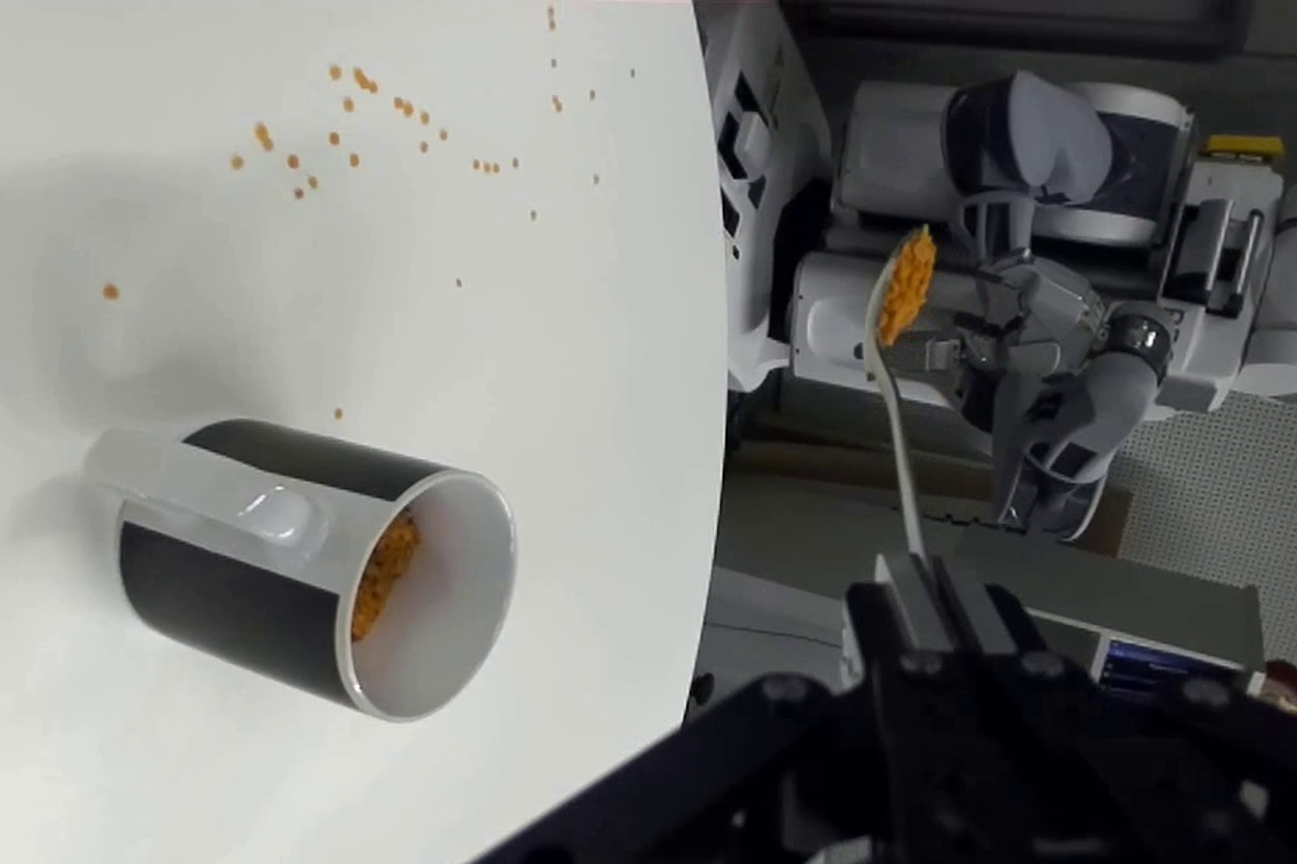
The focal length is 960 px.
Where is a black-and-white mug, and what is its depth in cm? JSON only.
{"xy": [264, 501], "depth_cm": 27.1}
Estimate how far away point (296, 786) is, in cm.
42.4
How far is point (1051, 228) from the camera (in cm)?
168.1
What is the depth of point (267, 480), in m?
0.273
